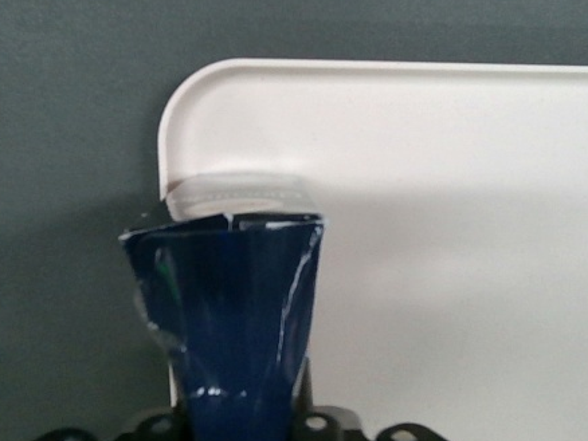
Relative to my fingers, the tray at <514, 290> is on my right.
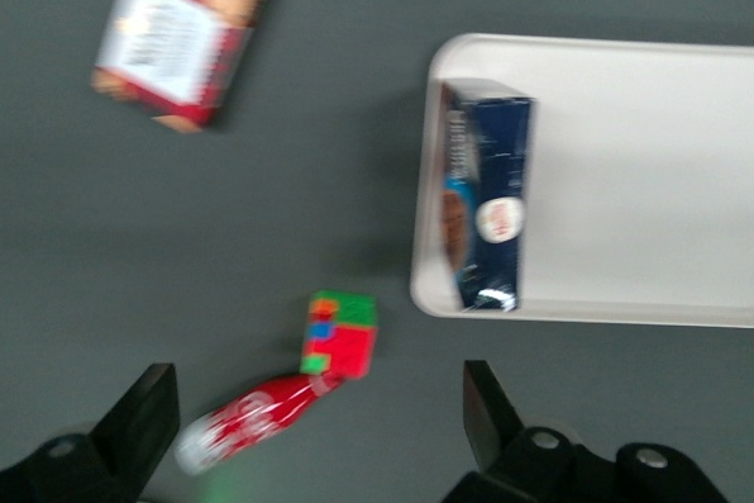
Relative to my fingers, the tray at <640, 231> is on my right.
